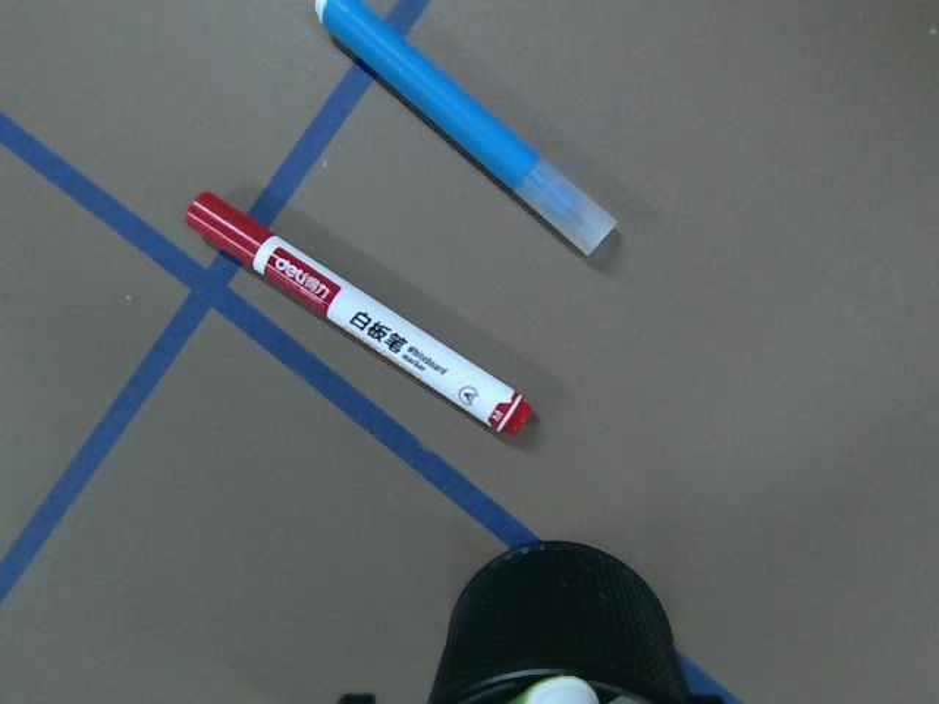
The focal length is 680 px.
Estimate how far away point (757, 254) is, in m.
0.237
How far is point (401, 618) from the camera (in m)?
0.257
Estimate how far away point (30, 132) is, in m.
0.266
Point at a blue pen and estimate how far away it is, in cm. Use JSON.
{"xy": [432, 91], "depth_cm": 23.6}
